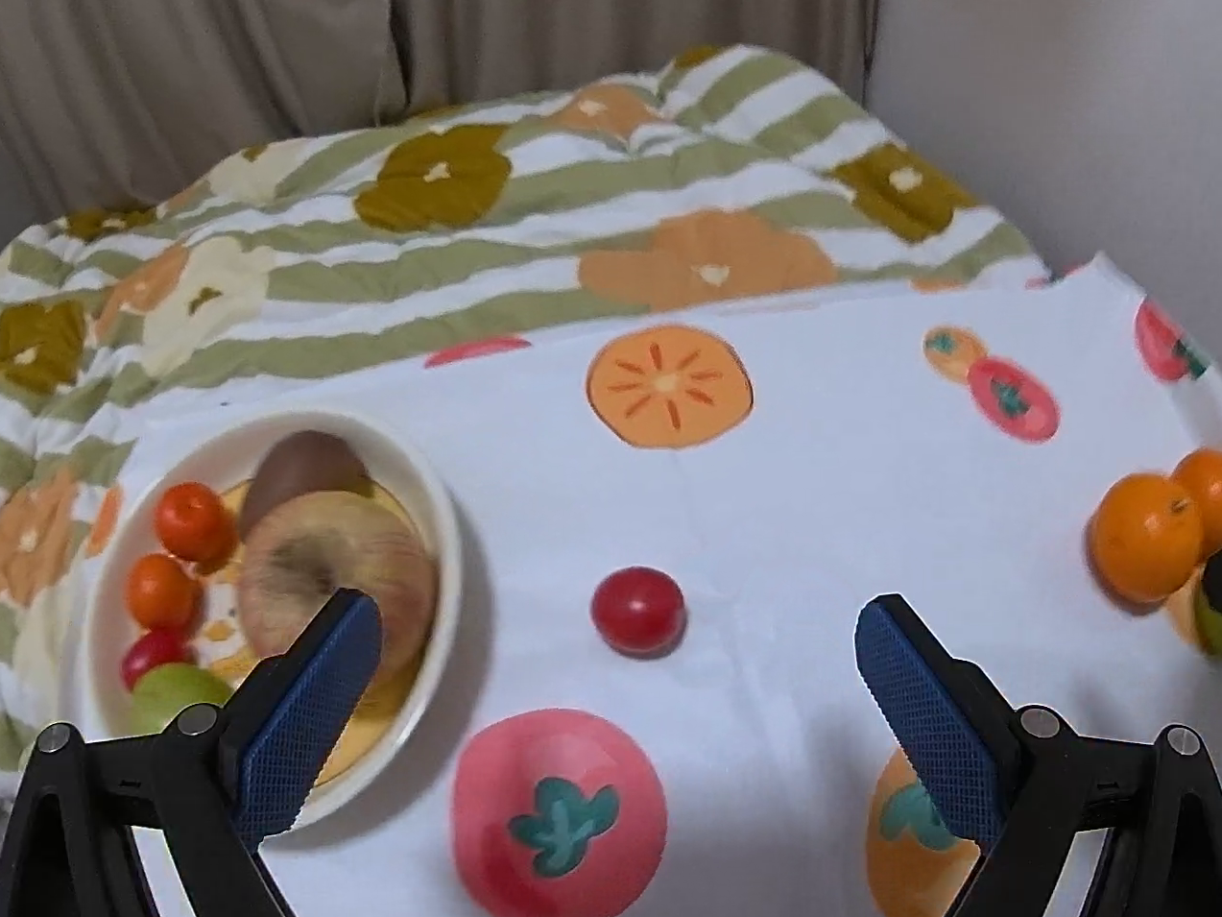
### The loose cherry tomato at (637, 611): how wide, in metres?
0.034

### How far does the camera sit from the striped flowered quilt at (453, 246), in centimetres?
71.5

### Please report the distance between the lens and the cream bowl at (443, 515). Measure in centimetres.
21.4

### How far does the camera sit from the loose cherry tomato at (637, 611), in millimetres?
198

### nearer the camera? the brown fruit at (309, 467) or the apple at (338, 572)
apple

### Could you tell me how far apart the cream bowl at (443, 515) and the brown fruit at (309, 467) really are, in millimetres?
69

